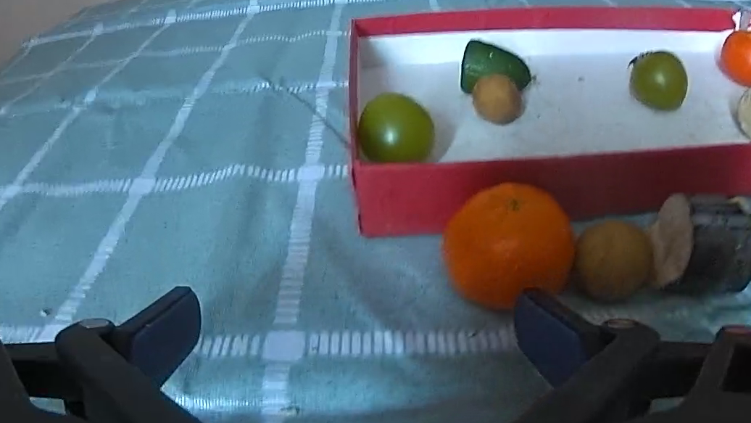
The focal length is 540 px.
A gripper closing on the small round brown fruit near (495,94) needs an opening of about 2.6 cm.
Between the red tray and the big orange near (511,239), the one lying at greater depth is the red tray.
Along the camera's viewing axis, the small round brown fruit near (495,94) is 26.4 cm out.
